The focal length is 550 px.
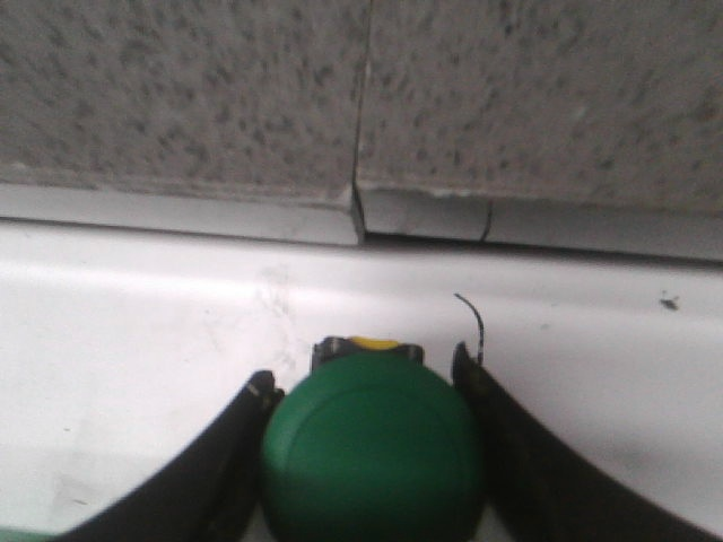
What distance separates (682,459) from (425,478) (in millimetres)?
161

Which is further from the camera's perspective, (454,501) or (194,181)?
(194,181)

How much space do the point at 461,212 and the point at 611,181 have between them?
0.113ft

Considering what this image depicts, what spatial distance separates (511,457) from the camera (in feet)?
0.262

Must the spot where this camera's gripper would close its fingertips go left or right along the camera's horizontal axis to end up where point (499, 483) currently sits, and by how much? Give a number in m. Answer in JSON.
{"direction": "right", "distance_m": 0.018}

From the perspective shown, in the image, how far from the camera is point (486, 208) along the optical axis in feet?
0.435

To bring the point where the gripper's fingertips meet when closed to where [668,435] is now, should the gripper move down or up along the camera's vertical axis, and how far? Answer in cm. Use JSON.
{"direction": "down", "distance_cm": 3.2}

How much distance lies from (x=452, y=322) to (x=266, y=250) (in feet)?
0.259

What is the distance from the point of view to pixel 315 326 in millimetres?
217

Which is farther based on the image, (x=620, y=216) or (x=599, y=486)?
(x=620, y=216)

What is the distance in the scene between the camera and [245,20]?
5.23 inches

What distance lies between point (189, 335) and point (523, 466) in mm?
168

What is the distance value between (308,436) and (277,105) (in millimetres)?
77

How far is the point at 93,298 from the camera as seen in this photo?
8.79 inches

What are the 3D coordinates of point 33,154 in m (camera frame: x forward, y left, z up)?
(0.132, 0.076, 0.024)

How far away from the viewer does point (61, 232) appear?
0.229 meters

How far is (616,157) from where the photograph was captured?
12.3 cm

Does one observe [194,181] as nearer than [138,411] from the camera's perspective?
Yes

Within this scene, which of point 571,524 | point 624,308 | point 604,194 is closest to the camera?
point 571,524

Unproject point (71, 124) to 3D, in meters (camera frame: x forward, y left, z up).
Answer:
(0.132, 0.067, 0.031)

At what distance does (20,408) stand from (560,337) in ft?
0.681

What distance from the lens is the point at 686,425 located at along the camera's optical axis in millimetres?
201

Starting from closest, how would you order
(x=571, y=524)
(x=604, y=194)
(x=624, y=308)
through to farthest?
(x=571, y=524), (x=604, y=194), (x=624, y=308)

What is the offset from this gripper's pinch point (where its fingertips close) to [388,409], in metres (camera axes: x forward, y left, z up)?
(-0.028, -0.002, 0.008)

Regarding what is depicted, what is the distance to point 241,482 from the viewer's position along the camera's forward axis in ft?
0.270

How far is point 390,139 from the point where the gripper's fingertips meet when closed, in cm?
6.0

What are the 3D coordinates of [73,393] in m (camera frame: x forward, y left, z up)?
(0.216, 0.109, -0.052)
